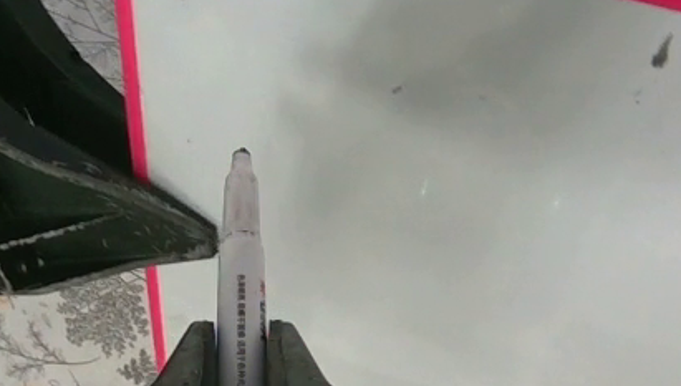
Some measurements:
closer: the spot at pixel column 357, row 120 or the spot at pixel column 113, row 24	The spot at pixel column 357, row 120.
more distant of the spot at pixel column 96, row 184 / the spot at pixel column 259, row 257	The spot at pixel column 96, row 184.
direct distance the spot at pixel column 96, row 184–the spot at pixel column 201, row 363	138 millimeters.
